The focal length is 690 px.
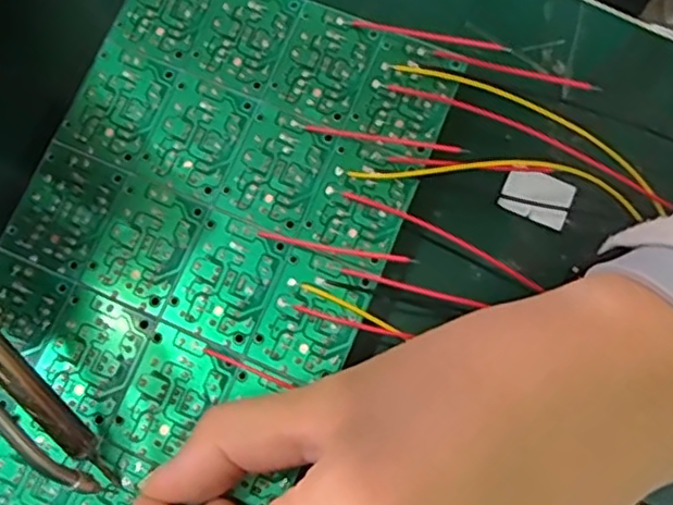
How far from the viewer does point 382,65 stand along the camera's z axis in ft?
0.67

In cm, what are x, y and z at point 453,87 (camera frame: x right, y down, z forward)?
(3.3, -4.8, 20.3)

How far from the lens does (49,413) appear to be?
164mm

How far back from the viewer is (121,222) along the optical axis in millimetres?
191

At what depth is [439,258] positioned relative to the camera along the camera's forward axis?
0.21 metres

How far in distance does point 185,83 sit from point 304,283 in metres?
0.07

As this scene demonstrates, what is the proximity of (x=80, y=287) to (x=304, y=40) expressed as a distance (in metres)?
0.10

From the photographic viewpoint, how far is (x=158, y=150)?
19.6 cm

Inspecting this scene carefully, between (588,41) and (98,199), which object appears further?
(588,41)

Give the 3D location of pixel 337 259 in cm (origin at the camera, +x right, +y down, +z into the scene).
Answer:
(0.0, 0.2, 19.3)

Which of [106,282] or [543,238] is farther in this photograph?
[543,238]

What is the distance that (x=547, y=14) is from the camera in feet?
0.75

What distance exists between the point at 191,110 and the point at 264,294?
0.06 m

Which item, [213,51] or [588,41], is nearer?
[213,51]

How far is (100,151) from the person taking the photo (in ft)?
0.64

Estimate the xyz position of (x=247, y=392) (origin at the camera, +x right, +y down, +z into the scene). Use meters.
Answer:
(-0.024, 0.038, 0.185)

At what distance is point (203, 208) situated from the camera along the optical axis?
0.634 feet

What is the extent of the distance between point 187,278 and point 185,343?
0.059ft

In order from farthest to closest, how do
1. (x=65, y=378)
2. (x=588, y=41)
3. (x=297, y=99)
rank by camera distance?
(x=588, y=41), (x=297, y=99), (x=65, y=378)

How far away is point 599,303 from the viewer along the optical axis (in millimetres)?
163

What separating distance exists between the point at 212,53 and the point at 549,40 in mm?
107

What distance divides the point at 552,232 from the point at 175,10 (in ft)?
0.43

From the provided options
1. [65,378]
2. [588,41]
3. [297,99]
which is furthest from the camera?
[588,41]
